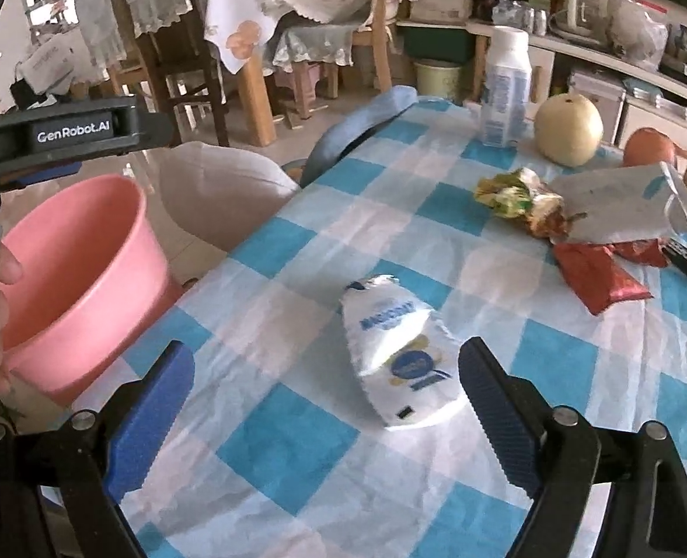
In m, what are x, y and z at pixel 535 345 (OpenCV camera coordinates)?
(0.118, 0.043, 0.197)

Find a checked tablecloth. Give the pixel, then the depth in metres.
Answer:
[327, 444], 0.171 metres

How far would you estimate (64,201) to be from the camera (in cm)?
28.4

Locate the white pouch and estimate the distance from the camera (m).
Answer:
(400, 356), 0.187 m

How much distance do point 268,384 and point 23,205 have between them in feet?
7.36

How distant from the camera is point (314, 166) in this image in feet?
1.26

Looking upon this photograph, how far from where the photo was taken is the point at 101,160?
1.59 meters

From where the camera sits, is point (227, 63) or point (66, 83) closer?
point (227, 63)

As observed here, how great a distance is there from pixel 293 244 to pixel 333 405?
5.27 inches

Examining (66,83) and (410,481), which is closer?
(410,481)

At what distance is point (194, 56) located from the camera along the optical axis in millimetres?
1084

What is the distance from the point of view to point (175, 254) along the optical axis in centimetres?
98.0

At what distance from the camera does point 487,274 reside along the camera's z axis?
0.784 feet

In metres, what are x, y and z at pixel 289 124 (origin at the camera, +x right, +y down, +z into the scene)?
(-0.241, -0.690, 1.491)

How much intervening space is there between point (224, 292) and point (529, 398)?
0.21 m

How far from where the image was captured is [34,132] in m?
0.07

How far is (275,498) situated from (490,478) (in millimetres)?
106

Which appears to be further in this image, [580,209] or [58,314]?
[58,314]

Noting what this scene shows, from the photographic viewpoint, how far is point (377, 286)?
210mm
